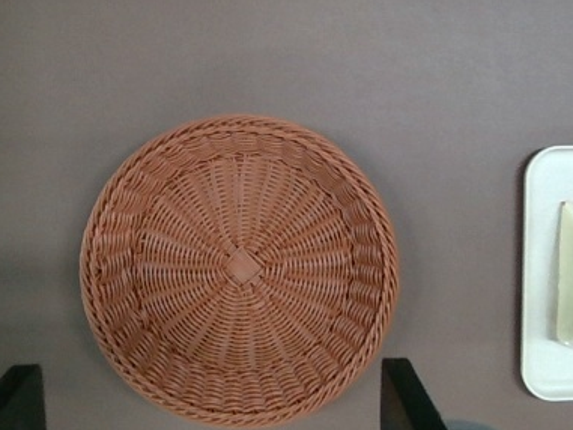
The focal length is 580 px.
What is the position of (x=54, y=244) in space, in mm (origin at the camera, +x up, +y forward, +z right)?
(-29, 591, -233)

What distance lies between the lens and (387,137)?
583 mm

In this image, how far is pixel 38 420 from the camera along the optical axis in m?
0.146

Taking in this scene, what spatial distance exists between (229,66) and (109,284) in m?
0.240

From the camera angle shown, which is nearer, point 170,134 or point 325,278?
point 170,134

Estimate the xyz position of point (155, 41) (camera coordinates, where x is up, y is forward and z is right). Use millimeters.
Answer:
(172, 565, -129)

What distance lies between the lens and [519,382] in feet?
2.043

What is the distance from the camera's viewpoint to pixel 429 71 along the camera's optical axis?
0.575 meters

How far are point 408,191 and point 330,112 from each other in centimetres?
11.3

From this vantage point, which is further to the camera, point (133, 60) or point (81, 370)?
point (81, 370)

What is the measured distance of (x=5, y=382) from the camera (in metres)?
0.133

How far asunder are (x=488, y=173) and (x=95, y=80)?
0.405 metres

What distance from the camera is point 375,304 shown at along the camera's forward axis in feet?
1.834

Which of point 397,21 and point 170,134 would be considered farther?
point 397,21

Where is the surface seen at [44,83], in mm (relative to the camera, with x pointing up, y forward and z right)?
(131, 569, -239)

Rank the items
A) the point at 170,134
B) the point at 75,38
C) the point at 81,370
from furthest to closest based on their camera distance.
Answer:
1. the point at 81,370
2. the point at 75,38
3. the point at 170,134

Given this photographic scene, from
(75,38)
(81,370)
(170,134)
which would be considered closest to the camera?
(170,134)

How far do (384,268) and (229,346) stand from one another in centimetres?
17.5

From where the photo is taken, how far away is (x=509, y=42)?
1.878 feet

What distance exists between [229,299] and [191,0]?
29.9 centimetres

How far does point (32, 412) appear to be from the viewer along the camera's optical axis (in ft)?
0.462

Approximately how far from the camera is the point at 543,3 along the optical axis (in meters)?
0.568

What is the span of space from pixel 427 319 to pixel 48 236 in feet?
1.296
